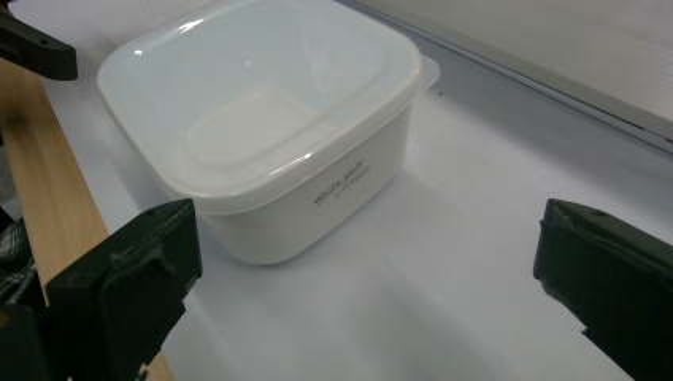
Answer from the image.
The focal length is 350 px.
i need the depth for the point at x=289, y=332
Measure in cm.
~14 centimetres.
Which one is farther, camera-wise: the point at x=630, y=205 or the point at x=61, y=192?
The point at x=61, y=192.
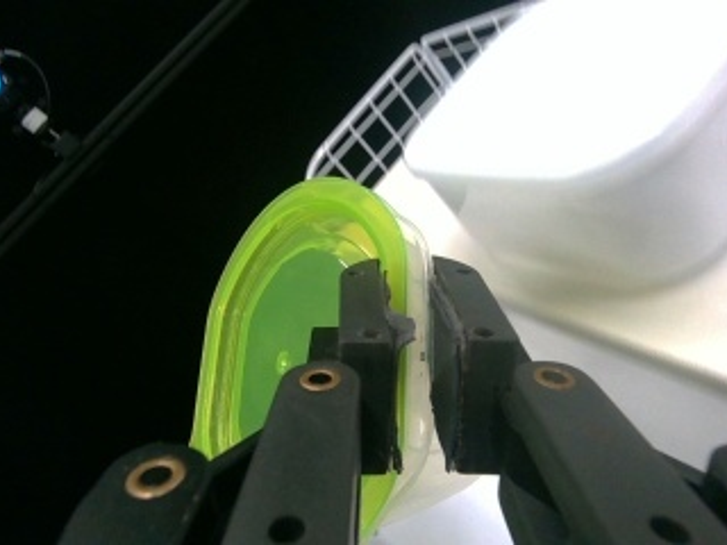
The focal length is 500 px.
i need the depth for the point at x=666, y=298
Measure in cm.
~16 centimetres.
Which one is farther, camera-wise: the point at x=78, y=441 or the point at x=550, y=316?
The point at x=78, y=441.
